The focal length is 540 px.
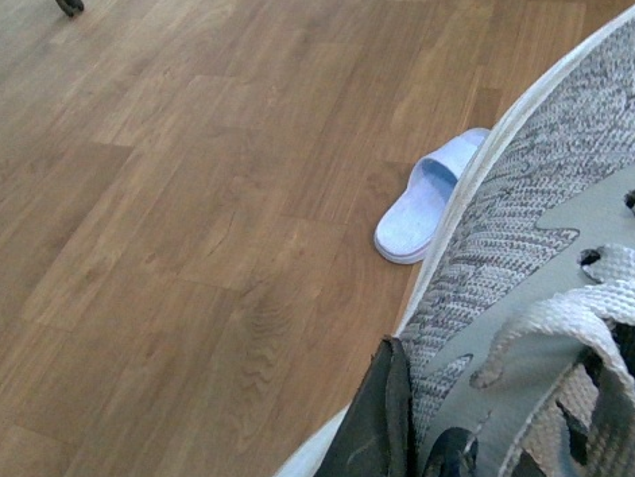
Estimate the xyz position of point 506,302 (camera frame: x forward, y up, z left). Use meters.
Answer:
(0.083, -0.010, -0.030)

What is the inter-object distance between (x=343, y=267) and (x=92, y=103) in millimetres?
639

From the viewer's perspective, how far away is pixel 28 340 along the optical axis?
746 millimetres

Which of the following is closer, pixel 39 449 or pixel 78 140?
pixel 39 449

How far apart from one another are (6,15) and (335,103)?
0.938m

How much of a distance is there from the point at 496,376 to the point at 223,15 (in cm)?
113.3

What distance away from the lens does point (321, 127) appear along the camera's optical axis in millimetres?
842

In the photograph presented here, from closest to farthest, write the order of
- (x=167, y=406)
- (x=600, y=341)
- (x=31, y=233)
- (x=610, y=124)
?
1. (x=600, y=341)
2. (x=610, y=124)
3. (x=167, y=406)
4. (x=31, y=233)

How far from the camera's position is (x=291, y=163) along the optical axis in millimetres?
815

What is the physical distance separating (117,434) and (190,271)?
8.67 inches

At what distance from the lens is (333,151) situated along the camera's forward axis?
2.641 feet

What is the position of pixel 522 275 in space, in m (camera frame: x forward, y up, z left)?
(0.086, -0.006, -0.034)

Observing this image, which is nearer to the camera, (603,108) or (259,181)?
(603,108)

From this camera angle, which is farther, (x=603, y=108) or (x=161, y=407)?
(x=161, y=407)

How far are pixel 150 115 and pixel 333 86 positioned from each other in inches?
13.04

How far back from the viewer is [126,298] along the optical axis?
0.746m

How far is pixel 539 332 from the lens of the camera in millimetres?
67

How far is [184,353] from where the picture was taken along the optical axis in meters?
0.669

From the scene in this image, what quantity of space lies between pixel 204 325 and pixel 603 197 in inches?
25.11

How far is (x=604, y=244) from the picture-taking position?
8.0 centimetres

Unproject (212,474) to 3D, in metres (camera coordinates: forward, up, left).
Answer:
(0.574, -0.250, 0.110)

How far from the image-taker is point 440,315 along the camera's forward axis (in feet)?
0.304

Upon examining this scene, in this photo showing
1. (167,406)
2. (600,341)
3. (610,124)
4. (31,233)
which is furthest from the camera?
(31,233)
